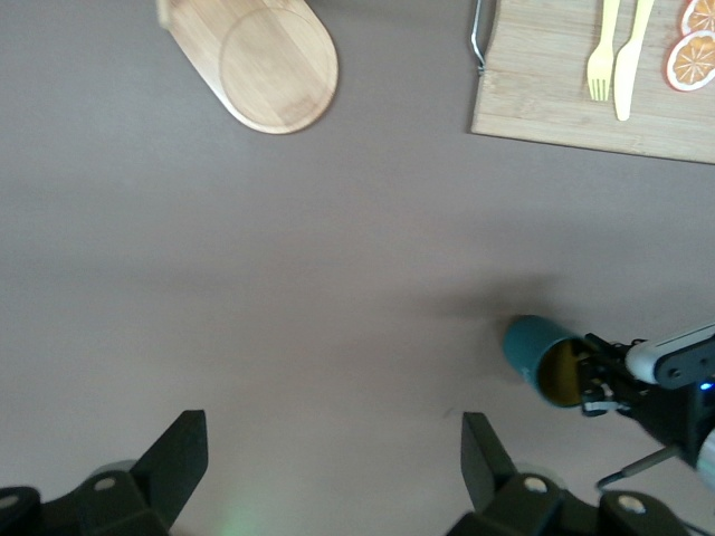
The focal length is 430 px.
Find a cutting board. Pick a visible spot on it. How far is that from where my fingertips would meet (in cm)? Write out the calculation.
Where the fingertips would meet: pixel (333, 436), depth ~ 16.4 cm
Cutting board: pixel (264, 55), depth ~ 46.9 cm
Ahead = object depth - fingertip depth = 46.9 - 16.4 = 30.5 cm
Right of the fingertips ~ -9.5 cm
Down from the fingertips ~ -30.0 cm
Distance = sqrt(ahead**2 + right**2 + down**2) = sqrt(30.5**2 + (-9.5)**2 + (-30.0)**2) = 43.8 cm
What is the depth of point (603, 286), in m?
0.54
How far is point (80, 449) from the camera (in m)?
0.60
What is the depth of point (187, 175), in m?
0.51
